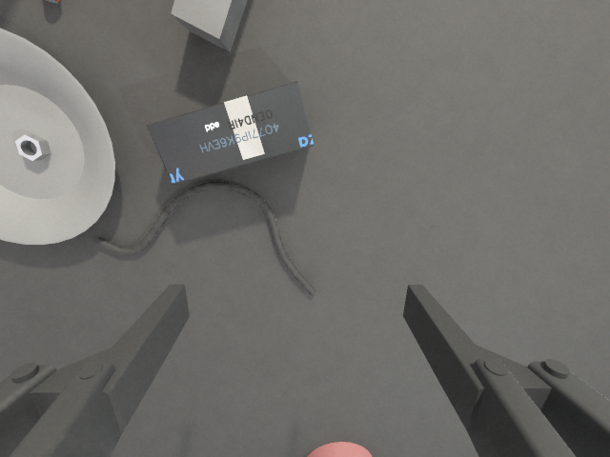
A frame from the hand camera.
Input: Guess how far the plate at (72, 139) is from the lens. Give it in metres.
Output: 0.211 m.
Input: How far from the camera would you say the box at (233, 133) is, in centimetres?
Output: 17.8 cm.
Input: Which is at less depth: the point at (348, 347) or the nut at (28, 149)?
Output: The nut at (28, 149).
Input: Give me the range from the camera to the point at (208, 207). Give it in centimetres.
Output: 23.7 cm.
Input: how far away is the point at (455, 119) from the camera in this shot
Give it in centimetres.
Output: 22.2 cm.
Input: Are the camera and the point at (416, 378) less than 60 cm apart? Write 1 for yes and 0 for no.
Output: 1
